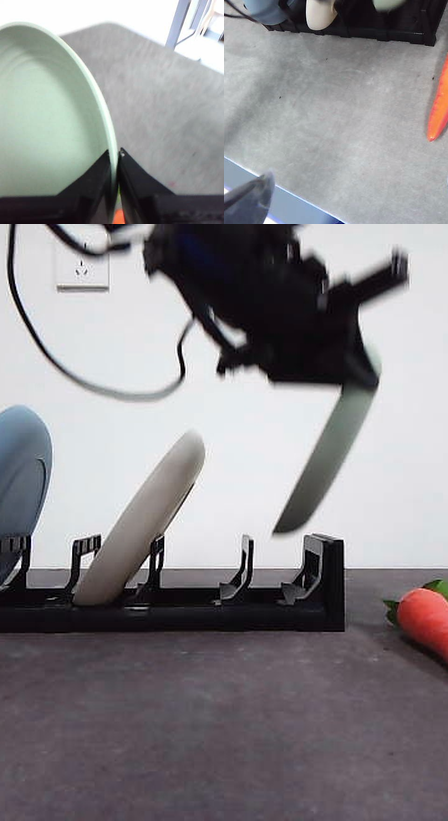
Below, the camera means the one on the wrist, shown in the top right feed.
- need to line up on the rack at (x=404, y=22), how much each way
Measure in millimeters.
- Approximately 73 millimetres to the right and 85 millimetres up.
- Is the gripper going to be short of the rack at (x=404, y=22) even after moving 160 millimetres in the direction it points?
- Yes
